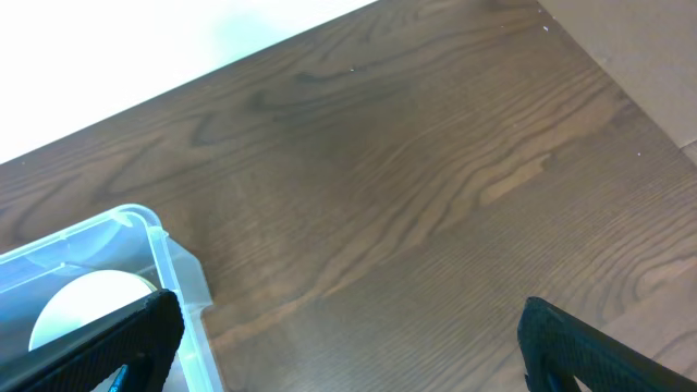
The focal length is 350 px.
hand lateral shift for the container at (120, 241): left 21.0 centimetres
the container at (120, 241) distance along gripper axis: 20.5 centimetres
